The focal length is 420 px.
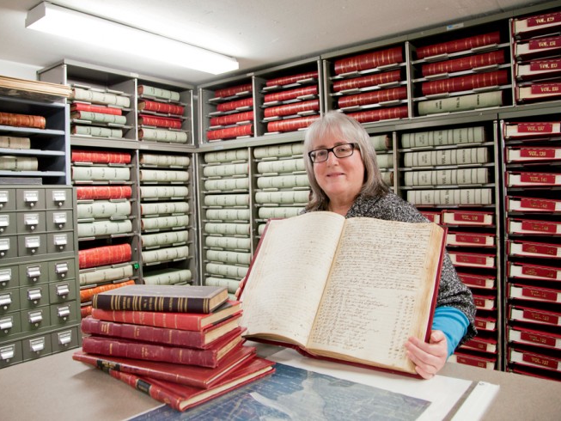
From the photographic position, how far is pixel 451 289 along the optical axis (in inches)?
48.0

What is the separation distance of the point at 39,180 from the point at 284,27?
2466mm

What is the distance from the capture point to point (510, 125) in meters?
3.39

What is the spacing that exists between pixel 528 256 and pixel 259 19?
288 cm

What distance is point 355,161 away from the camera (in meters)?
1.63

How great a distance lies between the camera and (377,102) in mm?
4154

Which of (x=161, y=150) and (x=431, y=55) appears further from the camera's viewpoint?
(x=161, y=150)

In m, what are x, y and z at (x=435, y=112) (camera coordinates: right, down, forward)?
(1.41, -0.89, 3.83)

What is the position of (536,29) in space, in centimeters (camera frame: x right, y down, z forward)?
(197, -139, 324)

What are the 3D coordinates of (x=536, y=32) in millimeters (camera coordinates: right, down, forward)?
(1998, -1391, 3284)

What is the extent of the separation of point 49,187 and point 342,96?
294 cm

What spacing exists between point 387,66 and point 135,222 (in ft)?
10.5

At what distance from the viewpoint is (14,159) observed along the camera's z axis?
3706 millimetres

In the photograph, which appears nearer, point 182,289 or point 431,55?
point 182,289

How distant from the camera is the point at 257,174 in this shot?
5.04 metres

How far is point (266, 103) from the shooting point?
194 inches

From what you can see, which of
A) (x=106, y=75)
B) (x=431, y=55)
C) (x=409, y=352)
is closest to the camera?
(x=409, y=352)

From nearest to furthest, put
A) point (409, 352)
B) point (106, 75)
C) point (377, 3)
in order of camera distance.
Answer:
point (409, 352)
point (377, 3)
point (106, 75)

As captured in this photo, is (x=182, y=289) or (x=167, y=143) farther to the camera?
(x=167, y=143)

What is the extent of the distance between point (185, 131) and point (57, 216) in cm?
226

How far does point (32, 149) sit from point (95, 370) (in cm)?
365

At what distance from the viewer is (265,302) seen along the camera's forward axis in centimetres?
113

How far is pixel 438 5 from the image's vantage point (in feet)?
10.9
